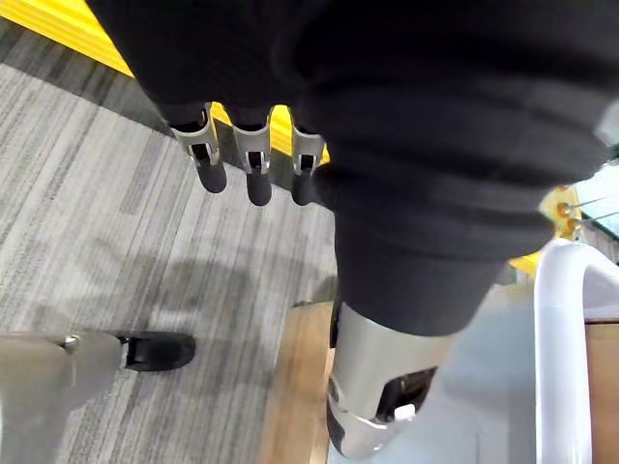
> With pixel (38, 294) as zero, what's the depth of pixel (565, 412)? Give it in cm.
-29.9
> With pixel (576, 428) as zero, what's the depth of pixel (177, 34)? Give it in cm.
-10.9
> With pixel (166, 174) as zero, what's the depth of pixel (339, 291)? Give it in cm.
-51.4
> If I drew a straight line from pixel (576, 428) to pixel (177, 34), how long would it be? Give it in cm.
27.1
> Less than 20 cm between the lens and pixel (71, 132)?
No.
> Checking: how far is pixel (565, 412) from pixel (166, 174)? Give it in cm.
67.7
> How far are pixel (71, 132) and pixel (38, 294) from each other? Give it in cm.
29.9
